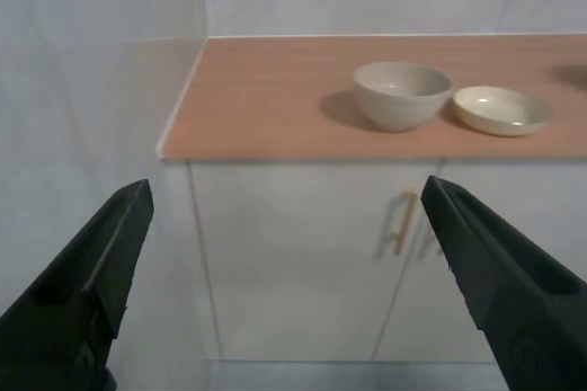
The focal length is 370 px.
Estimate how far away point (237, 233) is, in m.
0.618
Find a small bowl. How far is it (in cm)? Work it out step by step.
Location: (503, 112)
Endpoints: (454, 105), (550, 118)
Size in pixels = √((550 - 454)² + (118 - 105)²) = 97 px
Actual size ≈ 14.3 cm
Depth = focal length × actual size / size in pixels = 370 × 14.3 / 97 = 54.5 cm
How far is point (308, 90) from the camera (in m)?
0.664
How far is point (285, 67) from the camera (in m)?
0.748
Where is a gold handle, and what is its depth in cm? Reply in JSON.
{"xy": [400, 236], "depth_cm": 61.9}
